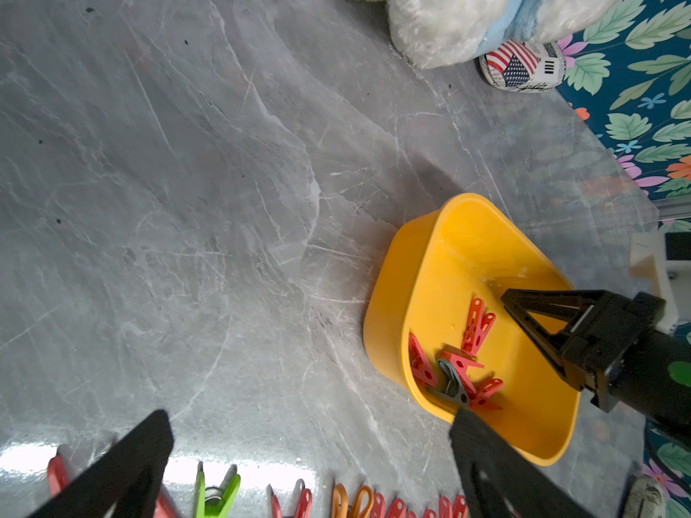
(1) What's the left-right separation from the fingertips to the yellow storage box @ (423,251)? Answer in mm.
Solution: right: 75
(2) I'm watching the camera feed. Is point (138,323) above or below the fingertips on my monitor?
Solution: above
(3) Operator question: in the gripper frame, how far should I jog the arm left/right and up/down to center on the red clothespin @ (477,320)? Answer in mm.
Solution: right: 170, then down: 105
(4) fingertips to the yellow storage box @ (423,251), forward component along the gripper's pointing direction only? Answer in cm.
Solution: 12.5
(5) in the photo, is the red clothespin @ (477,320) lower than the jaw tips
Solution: no
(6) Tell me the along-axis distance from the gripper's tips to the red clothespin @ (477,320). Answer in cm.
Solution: 18.7
